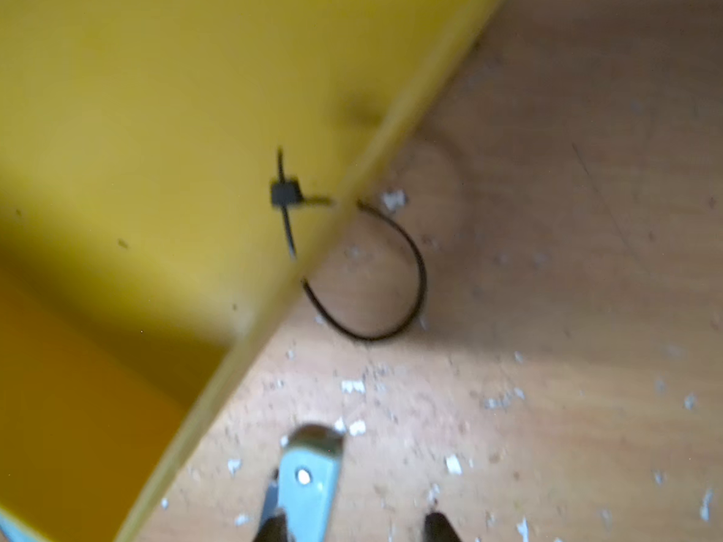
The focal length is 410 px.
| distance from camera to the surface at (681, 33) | 124 mm |
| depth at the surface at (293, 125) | 132 mm |
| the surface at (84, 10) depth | 128 mm |
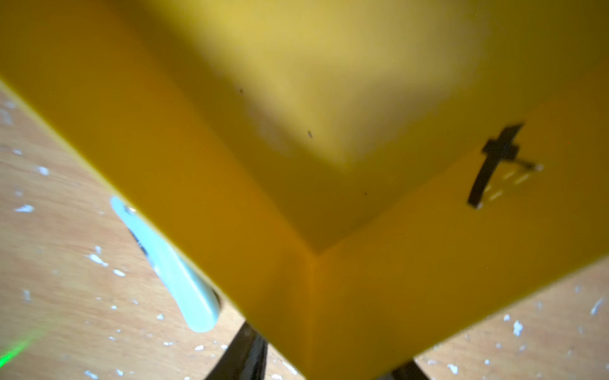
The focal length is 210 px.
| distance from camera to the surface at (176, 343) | 158 mm |
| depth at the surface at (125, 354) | 164 mm |
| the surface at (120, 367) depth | 169 mm |
